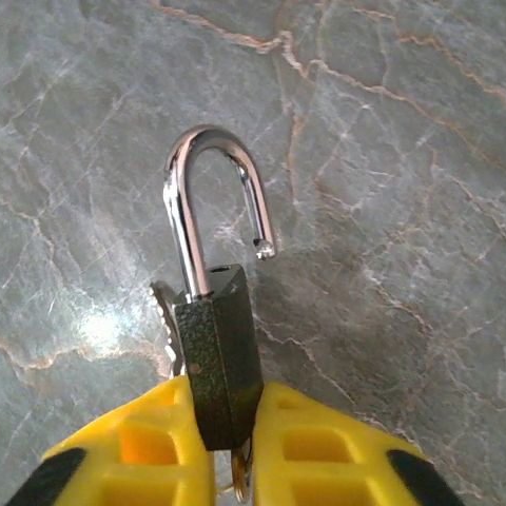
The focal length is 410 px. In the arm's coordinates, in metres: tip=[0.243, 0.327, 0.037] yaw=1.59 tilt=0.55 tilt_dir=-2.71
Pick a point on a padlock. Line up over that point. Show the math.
Padlock: pixel (213, 308)
Spot straight below the gripper: (252, 383)
Error right in the image ~ 0.001 m
Error up in the image ~ 0.024 m
Image right, in the arm's axes = (cos(yaw), sin(yaw)) = (cos(1.59), sin(1.59)) = (-0.019, 1.000)
Image up, in the arm's axes = (-sin(yaw), cos(yaw)) = (-1.000, -0.019)
Move = error right * image right + error up * image up = 0.001 * (-0.019, 1.000) + 0.024 * (-1.000, -0.019) = (-0.024, 0.001) m
New position = tip + move = (0.243, 0.327) + (-0.024, 0.001) = (0.219, 0.328) m
Length of the move = sqrt((-0.024)**2 + 0.001**2) = 0.024 m
Lined up before moving (within 0.02 m)? 0.024 >= 0.02, so no
